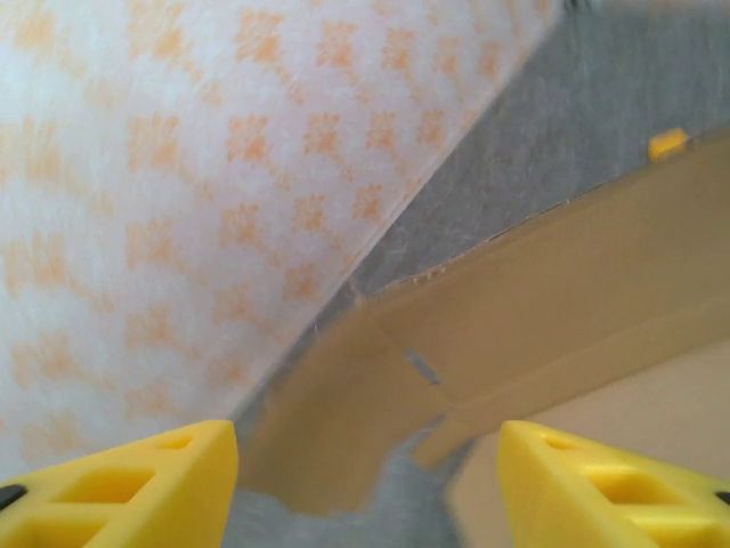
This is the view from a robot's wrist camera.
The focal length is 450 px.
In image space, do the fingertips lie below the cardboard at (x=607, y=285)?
Yes

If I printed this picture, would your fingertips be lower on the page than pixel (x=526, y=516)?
No

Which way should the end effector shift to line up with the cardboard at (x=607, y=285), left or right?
Right

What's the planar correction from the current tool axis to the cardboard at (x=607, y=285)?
0.138 meters right, 0.045 meters down

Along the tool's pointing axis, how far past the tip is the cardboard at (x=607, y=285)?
0.160 meters

